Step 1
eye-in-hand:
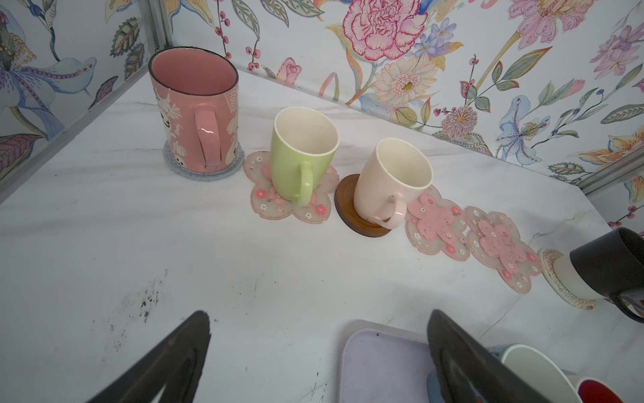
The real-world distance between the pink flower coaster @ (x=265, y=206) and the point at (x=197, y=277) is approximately 0.116 metres.
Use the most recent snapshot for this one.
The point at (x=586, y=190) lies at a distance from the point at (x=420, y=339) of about 0.808 metres.
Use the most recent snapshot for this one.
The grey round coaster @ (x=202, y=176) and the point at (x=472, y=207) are 0.492 metres apart.
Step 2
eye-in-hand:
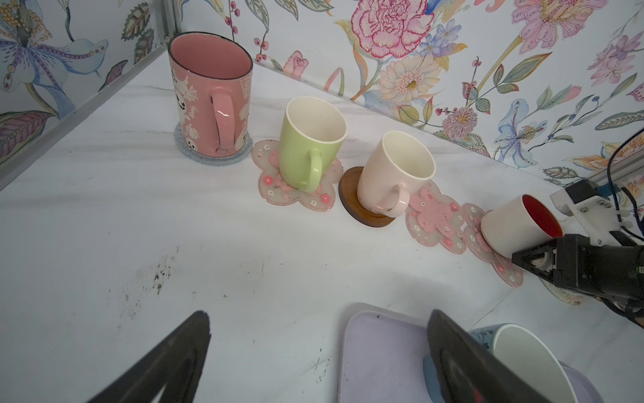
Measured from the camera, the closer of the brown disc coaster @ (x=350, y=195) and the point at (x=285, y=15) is the brown disc coaster @ (x=350, y=195).
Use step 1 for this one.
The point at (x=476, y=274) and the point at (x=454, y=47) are 0.427 metres apart.
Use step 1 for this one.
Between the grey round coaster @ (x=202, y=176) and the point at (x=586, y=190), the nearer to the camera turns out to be the grey round coaster @ (x=202, y=176).
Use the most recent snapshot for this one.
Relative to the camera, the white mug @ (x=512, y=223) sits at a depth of 0.376 metres.
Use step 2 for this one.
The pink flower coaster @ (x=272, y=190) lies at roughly 0.332 metres from the camera.
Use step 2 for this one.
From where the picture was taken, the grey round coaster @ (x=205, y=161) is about 0.318 metres away.
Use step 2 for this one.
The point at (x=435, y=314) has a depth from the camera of 0.092 metres.
